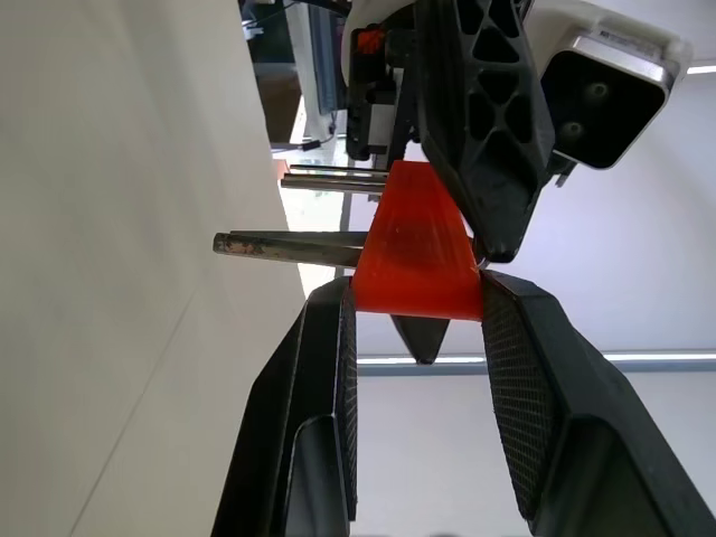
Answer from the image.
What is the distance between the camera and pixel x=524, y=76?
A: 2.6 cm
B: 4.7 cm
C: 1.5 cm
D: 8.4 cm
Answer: D
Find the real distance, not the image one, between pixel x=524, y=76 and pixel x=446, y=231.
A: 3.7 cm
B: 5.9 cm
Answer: A
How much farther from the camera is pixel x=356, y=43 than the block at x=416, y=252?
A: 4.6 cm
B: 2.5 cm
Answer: A
